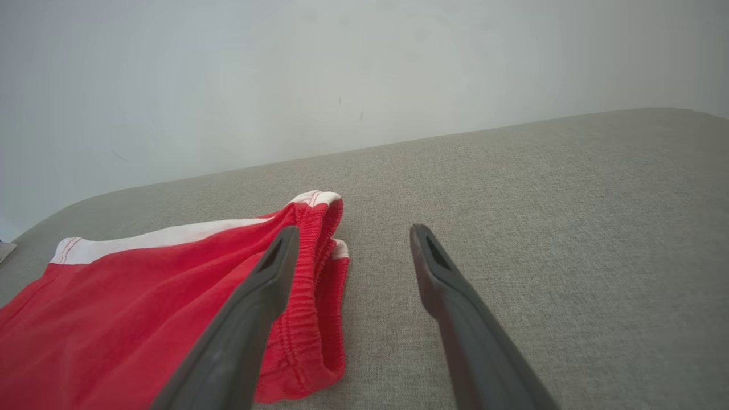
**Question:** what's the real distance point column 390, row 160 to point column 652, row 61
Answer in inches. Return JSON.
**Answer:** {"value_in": 17.8}

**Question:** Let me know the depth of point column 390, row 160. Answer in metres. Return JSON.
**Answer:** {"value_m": 0.319}

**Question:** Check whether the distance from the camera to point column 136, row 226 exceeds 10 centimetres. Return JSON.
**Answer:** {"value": true}

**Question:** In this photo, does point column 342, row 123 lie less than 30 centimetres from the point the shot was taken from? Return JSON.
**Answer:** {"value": false}

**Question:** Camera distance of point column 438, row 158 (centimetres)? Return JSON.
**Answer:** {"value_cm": 30.0}

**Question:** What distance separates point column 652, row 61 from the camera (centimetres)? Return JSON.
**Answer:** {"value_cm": 40.2}

